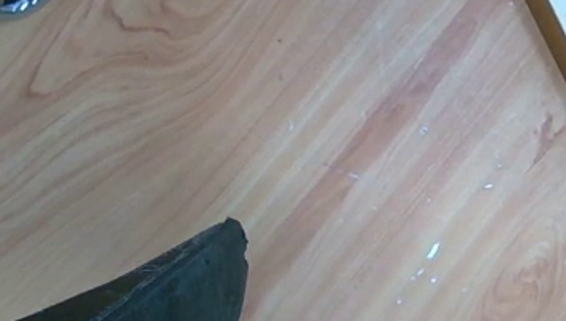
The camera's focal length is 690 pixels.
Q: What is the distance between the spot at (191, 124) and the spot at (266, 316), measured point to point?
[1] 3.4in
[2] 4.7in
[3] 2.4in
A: 1
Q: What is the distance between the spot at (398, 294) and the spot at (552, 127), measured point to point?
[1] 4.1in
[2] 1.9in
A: 1
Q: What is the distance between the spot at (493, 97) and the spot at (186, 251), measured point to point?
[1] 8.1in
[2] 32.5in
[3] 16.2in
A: 1
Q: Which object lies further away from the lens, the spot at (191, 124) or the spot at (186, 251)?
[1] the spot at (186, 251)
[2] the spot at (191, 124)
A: 2
